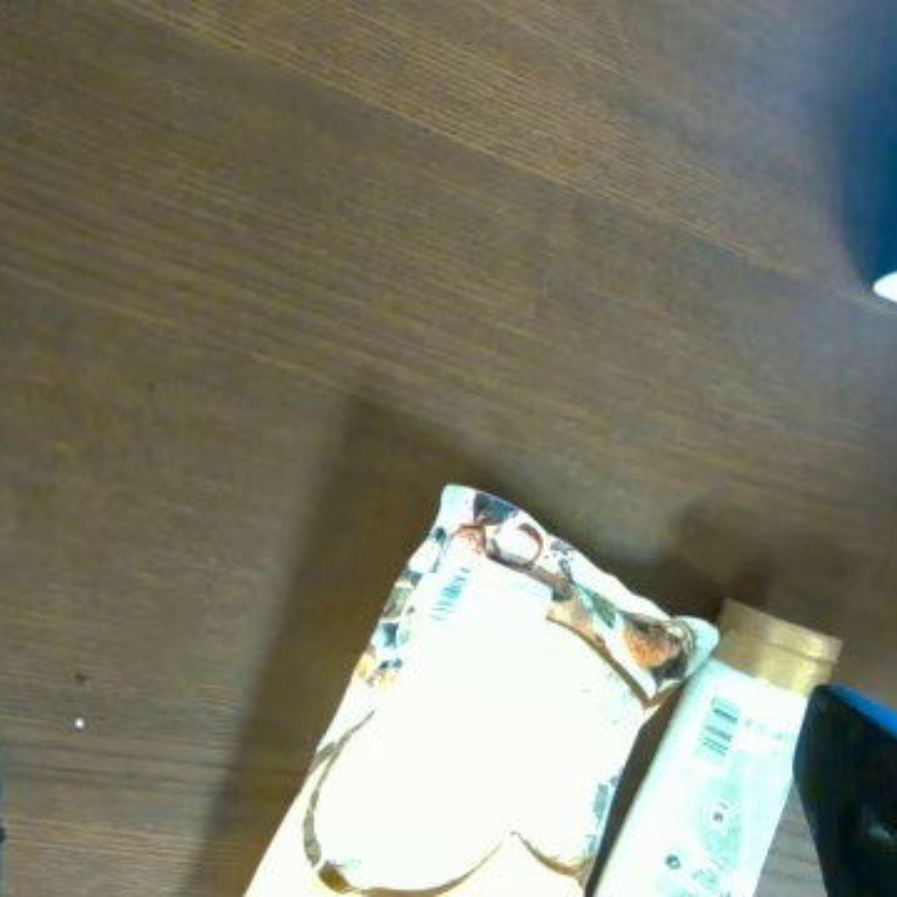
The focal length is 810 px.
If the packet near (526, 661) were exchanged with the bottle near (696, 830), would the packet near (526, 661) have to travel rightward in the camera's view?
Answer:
Yes
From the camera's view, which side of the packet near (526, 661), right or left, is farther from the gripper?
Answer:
Right
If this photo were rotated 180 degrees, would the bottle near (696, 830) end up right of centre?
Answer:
No
